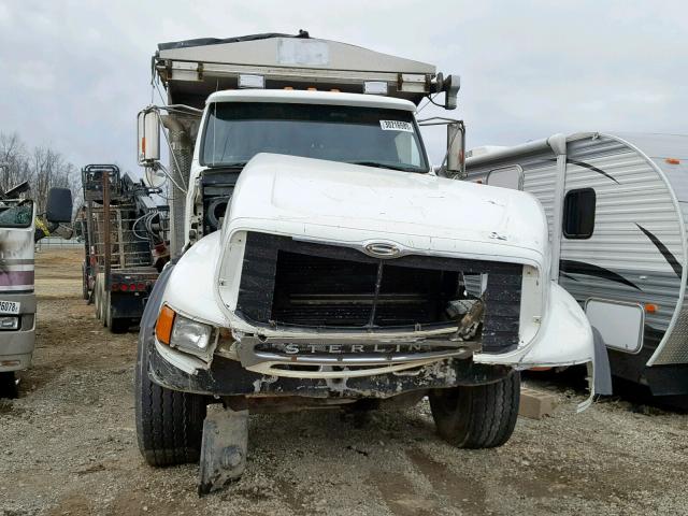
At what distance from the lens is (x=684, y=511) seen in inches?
156

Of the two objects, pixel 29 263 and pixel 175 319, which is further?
pixel 29 263

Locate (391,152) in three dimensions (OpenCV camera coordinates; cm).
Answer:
(39, -87, 531)

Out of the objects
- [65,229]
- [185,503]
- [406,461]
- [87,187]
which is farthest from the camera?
[87,187]

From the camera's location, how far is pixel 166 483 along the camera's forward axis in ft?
13.2

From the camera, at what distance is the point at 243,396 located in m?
3.67

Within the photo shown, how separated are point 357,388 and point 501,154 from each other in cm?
582

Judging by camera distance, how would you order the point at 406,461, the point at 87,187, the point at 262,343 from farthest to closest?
the point at 87,187
the point at 406,461
the point at 262,343

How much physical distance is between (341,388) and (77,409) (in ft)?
11.2

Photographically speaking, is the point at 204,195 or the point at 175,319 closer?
the point at 175,319

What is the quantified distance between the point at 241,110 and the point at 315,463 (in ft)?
9.29

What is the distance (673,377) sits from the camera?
20.3ft

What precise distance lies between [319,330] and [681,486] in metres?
2.89

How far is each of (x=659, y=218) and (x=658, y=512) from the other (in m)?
3.03

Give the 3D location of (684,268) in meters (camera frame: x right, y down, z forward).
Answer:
(3.03, 0.09, 5.75)

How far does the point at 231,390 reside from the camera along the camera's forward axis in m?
3.42

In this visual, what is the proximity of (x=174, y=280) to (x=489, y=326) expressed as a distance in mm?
1661

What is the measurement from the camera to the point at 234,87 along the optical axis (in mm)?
6473

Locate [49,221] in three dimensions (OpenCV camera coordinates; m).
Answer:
(-2.97, -0.36, 6.54)

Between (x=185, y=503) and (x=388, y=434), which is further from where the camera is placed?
(x=388, y=434)

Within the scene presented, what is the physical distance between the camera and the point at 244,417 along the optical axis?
3.81 m

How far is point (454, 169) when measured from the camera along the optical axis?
6047 mm

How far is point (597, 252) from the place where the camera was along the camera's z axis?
686 cm
